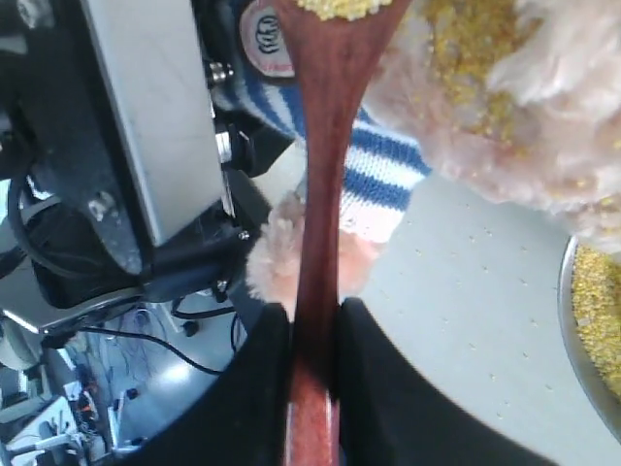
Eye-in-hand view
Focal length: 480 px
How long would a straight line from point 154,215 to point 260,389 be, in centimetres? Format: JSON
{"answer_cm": 5.9}

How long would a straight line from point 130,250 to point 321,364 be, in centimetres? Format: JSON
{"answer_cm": 6.5}

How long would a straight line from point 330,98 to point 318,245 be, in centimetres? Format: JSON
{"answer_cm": 3.3}

